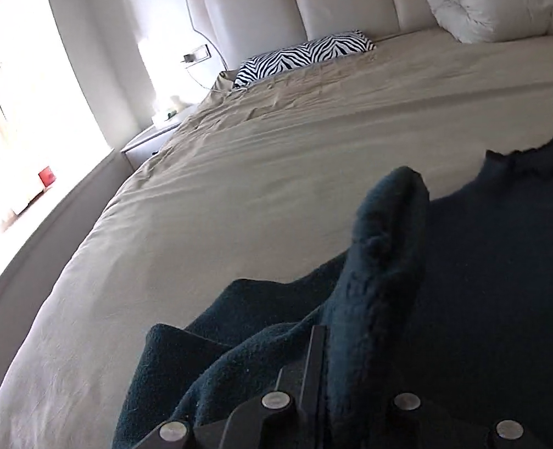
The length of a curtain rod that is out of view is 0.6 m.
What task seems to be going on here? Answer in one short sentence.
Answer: A gripper seems to be handling a dark piece of fabric, perhaps to fold or straighten it.
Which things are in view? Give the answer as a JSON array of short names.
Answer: ["bed", "beige sheet", "dark blue fabric", "zebra-print pillow", "white pillow", "headboard", "cable", "window sill", "small red object", "gripper"]
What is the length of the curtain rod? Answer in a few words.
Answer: 0.6 m
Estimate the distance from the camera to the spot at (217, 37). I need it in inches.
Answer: 60.6 inches
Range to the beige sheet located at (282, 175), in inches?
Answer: 16.3 inches
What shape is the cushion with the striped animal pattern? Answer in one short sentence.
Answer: It is long and roughly rectangular.
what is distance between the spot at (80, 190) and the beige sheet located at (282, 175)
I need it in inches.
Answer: 53.8 inches
